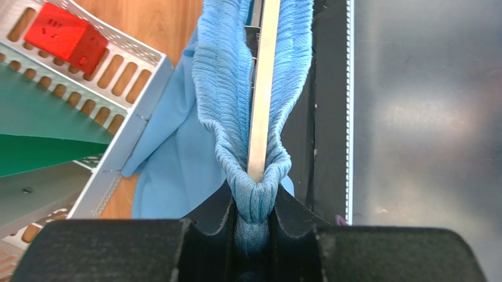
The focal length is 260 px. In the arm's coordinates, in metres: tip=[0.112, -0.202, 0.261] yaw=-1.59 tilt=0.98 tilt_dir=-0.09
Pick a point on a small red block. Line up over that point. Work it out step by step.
Small red block: at (60, 33)
Going straight down, the gripper lands at: (253, 175)
Error right in the image ≈ -0.233 m
Error up in the image ≈ 0.175 m
Image right, in the arm's axes = (cos(yaw), sin(yaw)) = (cos(-1.59), sin(-1.59)) = (-0.019, -1.000)
Image up, in the arm's axes = (-sin(yaw), cos(yaw)) = (1.000, -0.019)
Move = error right × image right + error up × image up = -0.233 × (-0.019, -1.000) + 0.175 × (1.000, -0.019) = (0.179, 0.230) m
Goal = tip + move = (0.112, -0.202) + (0.179, 0.230) = (0.291, 0.028) m
Length of the move = √(0.179² + 0.230²) = 0.291 m
Already lined up (within 0.02 m)? 0.291 ≥ 0.02, so no
